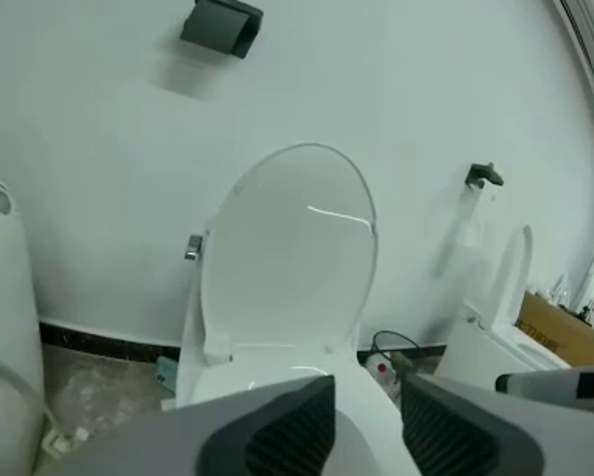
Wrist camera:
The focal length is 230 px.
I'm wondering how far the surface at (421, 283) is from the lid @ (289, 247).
The real-world distance between the lid @ (289, 247) and the surface at (421, 283) is approximately 31.7in.
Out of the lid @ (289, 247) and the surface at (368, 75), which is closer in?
Of the lid @ (289, 247) and the surface at (368, 75), the one in front from the camera's view is the lid @ (289, 247).
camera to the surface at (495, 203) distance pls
In camera coordinates, the surface at (495, 203) has a depth of 37.2in.
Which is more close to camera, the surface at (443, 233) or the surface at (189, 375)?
Checking the surface at (443, 233) against the surface at (189, 375), the one with less depth is the surface at (189, 375).
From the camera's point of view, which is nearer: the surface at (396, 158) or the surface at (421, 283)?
Of the surface at (421, 283) and the surface at (396, 158), the one nearer the lens is the surface at (396, 158).
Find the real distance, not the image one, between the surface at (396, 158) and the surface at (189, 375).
The distance of the surface at (396, 158) from the surface at (189, 375) is about 32.9in.
